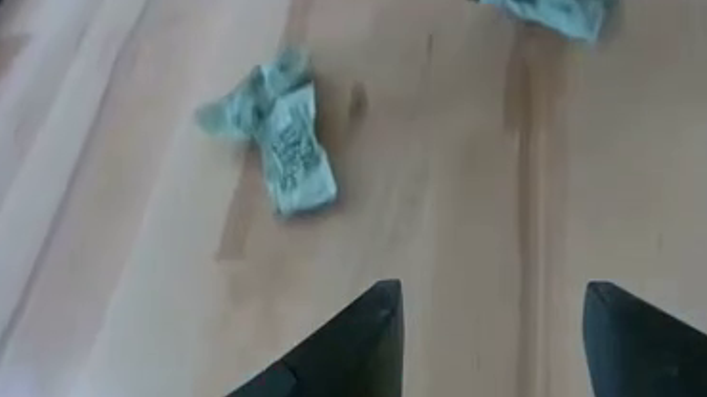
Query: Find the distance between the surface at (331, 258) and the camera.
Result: 22.0 cm
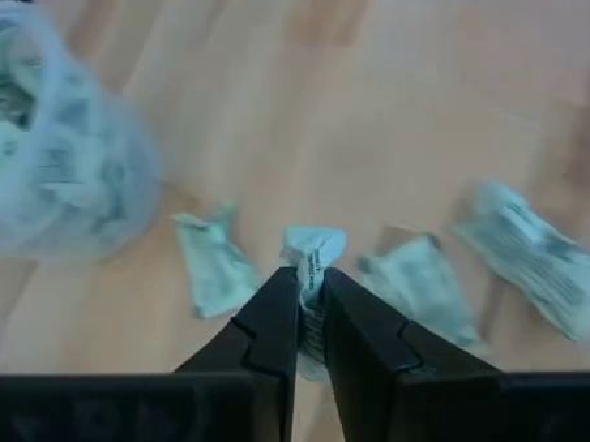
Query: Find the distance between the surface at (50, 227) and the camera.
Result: 16.4 cm
